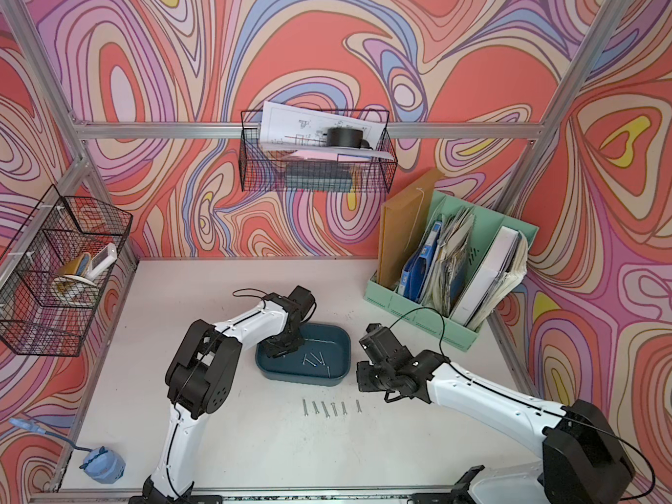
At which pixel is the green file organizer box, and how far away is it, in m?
(450, 267), 0.910 m
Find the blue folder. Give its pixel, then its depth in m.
(414, 276), 0.994 m
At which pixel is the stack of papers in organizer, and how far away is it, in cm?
(455, 225), 95.0 cm
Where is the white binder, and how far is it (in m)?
(500, 252), 0.873 m
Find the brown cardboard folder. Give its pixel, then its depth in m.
(401, 218), 0.886 m
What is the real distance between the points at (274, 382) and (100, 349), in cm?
53.9
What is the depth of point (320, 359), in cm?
98.0
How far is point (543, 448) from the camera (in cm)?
42.9
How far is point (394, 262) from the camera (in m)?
1.027
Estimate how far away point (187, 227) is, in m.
1.173
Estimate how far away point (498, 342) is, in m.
1.035
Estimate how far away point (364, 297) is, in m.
1.109
